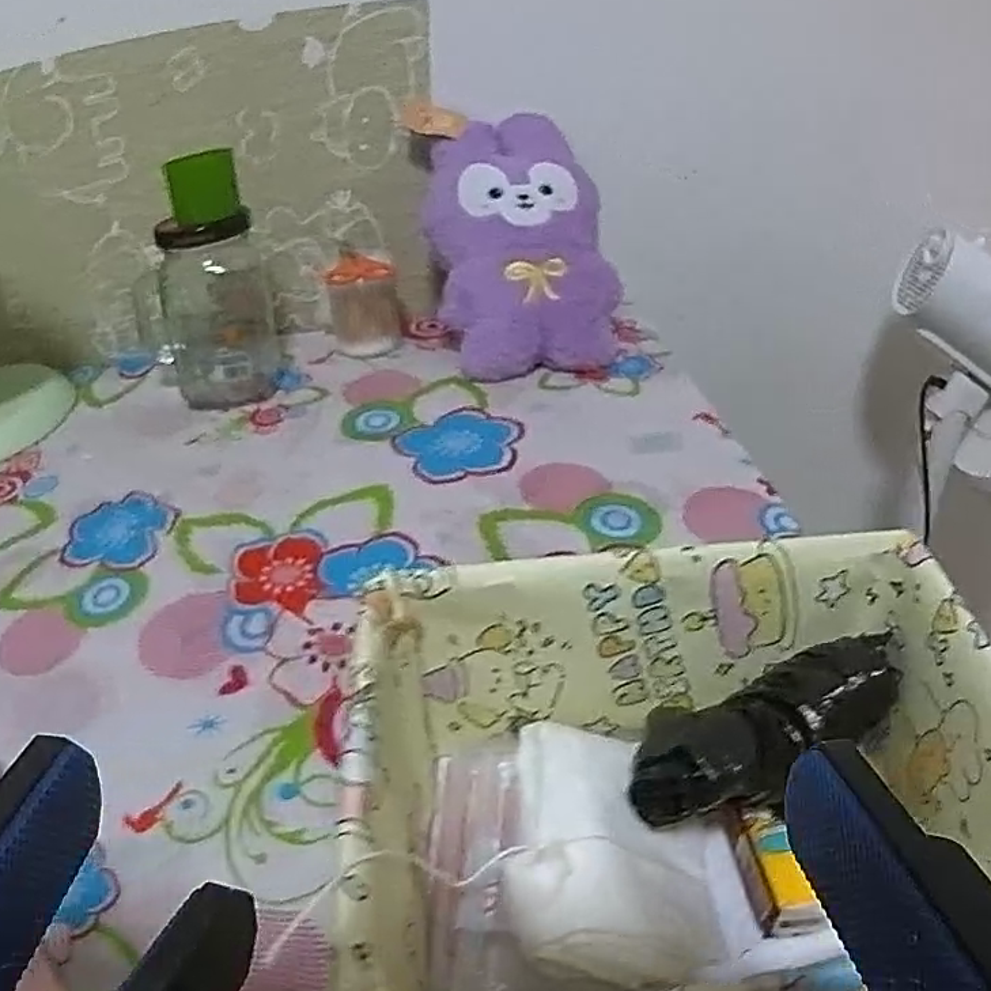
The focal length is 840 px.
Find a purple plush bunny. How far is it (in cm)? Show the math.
Pixel: (530, 252)
Edge pixels: (435, 267), (600, 235)
Size in pixels = √((600 - 435)² + (267 - 235)²) = 168 px
Physical size ≈ 12.9 cm
Depth = focal length · physical size / size in pixels = 840 · 12.9 / 168 = 64.5 cm
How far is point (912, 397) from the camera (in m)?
0.840
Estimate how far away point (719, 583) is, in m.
0.272
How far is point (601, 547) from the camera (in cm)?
44.1
